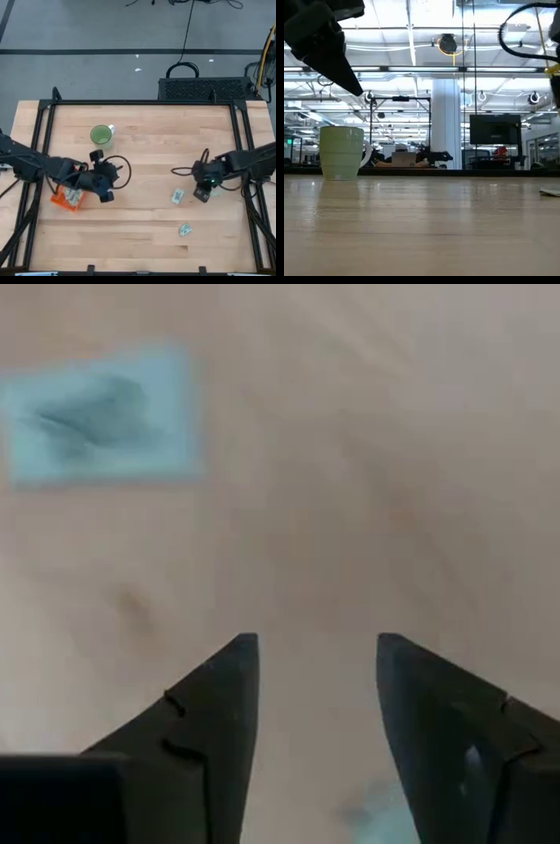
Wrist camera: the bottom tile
The arm's lateral step to align the jaws with the packet @ <98, 417> is 6.0cm to the left.
In the end effector frame, the vertical misalignment between the approach axis and the packet @ <98, 417> is 4.5cm up.
For the fingertips to be even with the packet @ <98, 417>, the arm must advance 5.7cm.
